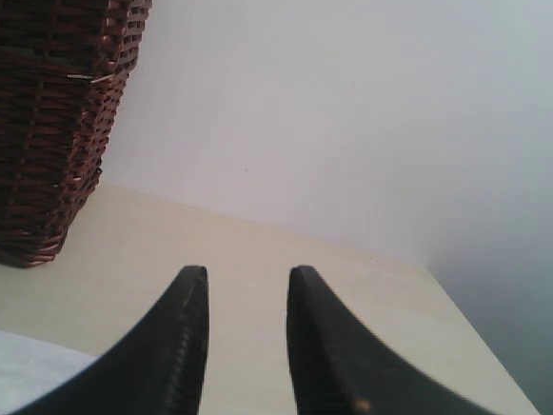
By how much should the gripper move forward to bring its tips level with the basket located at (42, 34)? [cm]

approximately 30 cm

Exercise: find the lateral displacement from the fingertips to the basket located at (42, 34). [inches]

left: 6 in

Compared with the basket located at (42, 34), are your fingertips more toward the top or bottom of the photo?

bottom

